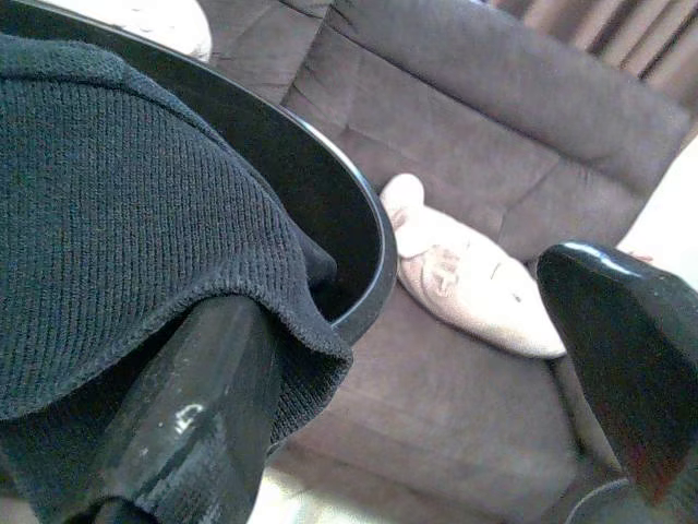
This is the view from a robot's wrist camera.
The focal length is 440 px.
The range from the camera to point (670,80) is 1033 mm.
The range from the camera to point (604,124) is 1006 mm.
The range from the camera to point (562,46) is 979 mm.
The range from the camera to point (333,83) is 963 mm.
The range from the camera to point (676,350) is 61 mm.
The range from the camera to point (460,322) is 735 mm.
